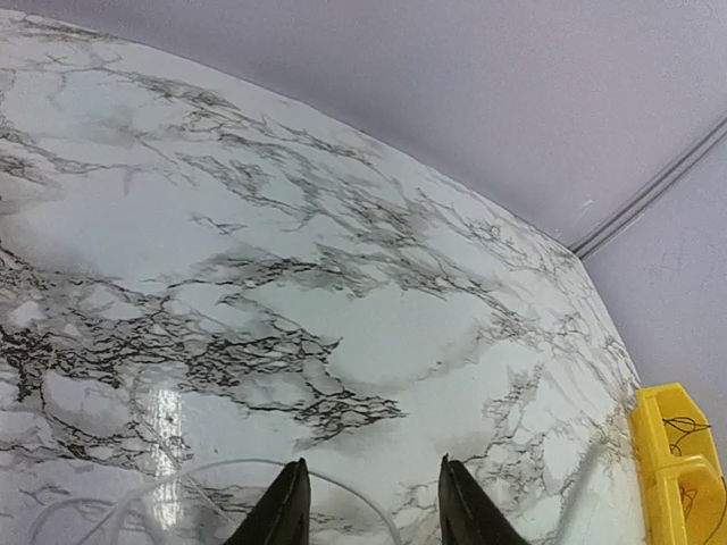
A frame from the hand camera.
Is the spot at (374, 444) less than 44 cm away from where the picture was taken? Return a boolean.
True
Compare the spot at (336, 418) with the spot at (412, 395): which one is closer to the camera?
The spot at (336, 418) is closest.
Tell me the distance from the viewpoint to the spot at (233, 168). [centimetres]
Looks like 25.1 cm.
